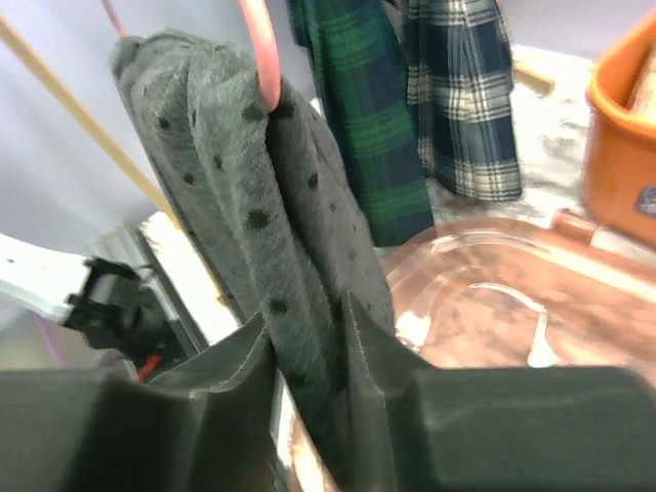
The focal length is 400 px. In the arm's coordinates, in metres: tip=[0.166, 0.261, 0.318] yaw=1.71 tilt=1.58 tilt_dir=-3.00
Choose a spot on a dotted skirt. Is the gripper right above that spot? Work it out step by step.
Dotted skirt: pixel (220, 154)
Spot straight below the gripper: (314, 301)
Error right in the image ≈ -0.001 m
Error up in the image ≈ 0.000 m
Image right, in the arm's axes = (cos(yaw), sin(yaw)) = (cos(1.71), sin(1.71)) = (-0.139, 0.990)
Image up, in the arm's axes = (-sin(yaw), cos(yaw)) = (-0.990, -0.139)
Move = error right · image right + error up · image up = -0.001 · (-0.139, 0.990) + 0.000 · (-0.990, -0.139) = (0.000, -0.001) m
Goal = tip + move = (0.166, 0.261) + (0.000, -0.001) = (0.166, 0.260) m
Distance to move = √(0.000² + (-0.001)²) = 0.001 m
Lined up (within 0.02 m)? 0.001 < 0.02, so yes
